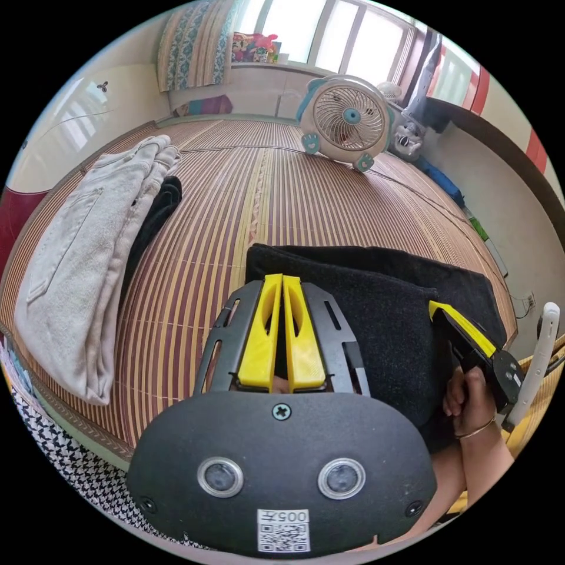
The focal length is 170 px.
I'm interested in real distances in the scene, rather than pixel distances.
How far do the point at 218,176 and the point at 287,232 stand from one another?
0.220 meters

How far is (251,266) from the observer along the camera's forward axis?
0.205m

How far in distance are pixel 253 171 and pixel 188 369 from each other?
1.290 ft

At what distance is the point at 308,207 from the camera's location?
28.8cm

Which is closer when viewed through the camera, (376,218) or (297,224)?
(297,224)

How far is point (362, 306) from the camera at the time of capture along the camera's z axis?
0.626 ft

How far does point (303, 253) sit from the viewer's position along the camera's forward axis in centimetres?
21.6

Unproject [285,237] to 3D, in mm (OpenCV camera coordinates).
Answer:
(3, -73, 242)

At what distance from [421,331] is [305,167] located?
1.507ft

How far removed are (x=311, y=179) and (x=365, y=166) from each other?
26.8 cm

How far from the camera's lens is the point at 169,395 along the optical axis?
123 mm

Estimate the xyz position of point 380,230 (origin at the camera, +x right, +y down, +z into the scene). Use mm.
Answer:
(203, -117, 303)

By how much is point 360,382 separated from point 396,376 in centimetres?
15.4

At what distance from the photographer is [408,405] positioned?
136 millimetres

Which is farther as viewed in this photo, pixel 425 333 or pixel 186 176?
pixel 186 176

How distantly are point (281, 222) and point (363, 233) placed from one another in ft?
0.515

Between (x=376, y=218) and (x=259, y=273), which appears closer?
(x=259, y=273)

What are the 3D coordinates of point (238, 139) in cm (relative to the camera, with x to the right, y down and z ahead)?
(-17.5, -55.9, 47.1)

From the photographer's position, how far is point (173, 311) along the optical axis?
163mm

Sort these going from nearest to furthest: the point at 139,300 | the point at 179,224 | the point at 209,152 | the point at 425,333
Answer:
1. the point at 139,300
2. the point at 425,333
3. the point at 179,224
4. the point at 209,152

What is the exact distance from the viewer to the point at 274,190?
29.5cm

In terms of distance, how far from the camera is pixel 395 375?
0.510 ft

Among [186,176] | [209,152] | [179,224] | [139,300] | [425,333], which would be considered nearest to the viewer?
[139,300]
